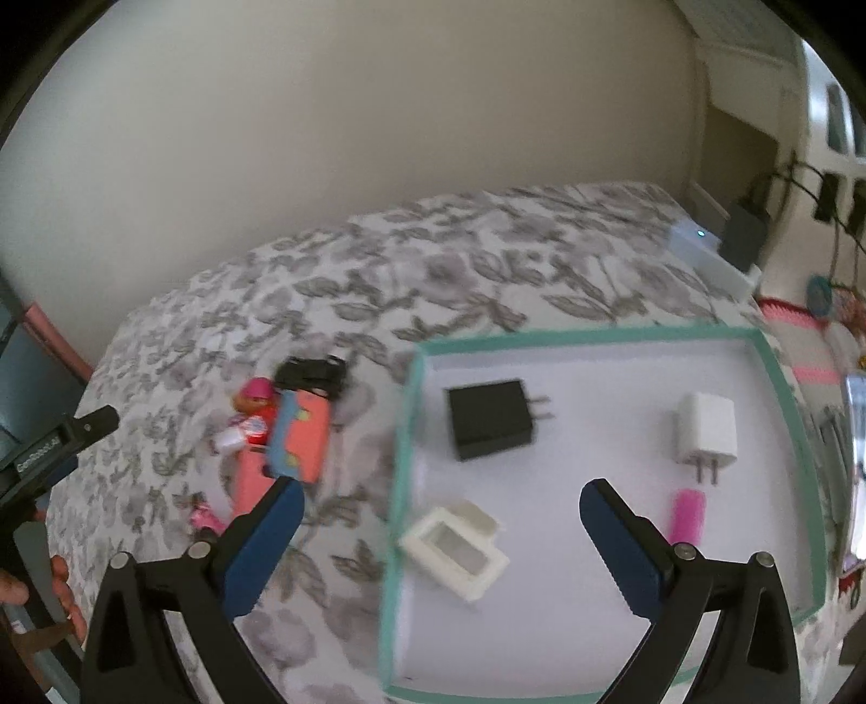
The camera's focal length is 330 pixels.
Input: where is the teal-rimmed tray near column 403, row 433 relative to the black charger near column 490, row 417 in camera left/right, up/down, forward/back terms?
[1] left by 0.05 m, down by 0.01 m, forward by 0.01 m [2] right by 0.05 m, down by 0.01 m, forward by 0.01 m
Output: [1] left by 0.05 m, down by 0.01 m, forward by 0.01 m
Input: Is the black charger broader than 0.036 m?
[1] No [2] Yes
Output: [2] Yes
